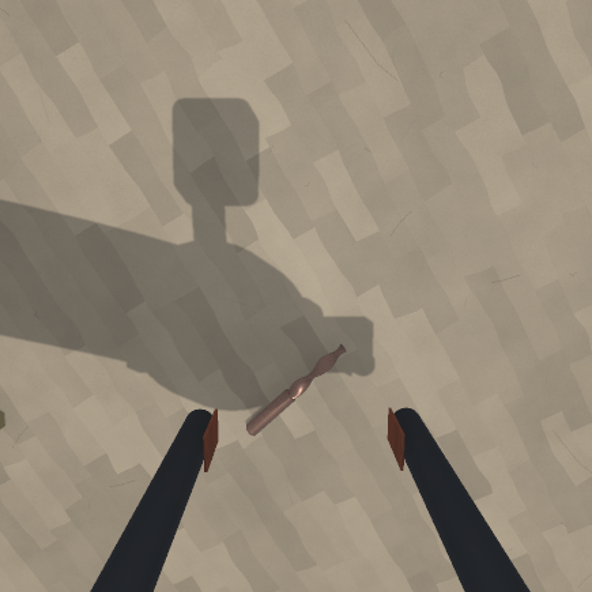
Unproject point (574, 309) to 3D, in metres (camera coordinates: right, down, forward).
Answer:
(0.137, 0.006, 0.188)

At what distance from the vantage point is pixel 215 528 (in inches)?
8.54

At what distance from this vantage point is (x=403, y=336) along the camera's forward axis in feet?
0.632

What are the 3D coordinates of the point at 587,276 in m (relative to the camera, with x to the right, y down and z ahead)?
(0.141, -0.010, 0.185)

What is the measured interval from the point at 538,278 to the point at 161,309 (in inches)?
7.27

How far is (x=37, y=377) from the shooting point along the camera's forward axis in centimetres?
20.0

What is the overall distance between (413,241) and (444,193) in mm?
26

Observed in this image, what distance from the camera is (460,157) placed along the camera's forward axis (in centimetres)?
17.4

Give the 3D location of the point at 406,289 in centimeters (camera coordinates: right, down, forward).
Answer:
(5.4, -0.4, 18.8)

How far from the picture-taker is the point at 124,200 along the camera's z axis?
181 millimetres

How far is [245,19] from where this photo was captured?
16.4 cm

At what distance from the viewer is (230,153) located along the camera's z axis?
0.176 metres

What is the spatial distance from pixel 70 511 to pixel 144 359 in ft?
0.319

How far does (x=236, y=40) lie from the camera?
0.166 meters

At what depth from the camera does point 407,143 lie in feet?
0.569
